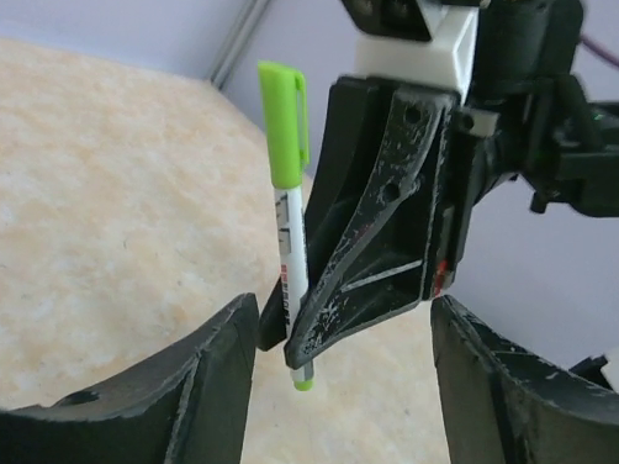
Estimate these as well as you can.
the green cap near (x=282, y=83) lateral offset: Left 20 millimeters
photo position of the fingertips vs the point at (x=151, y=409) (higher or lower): Higher
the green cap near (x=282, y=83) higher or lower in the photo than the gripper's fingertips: Higher
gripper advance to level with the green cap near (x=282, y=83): 52 millimeters
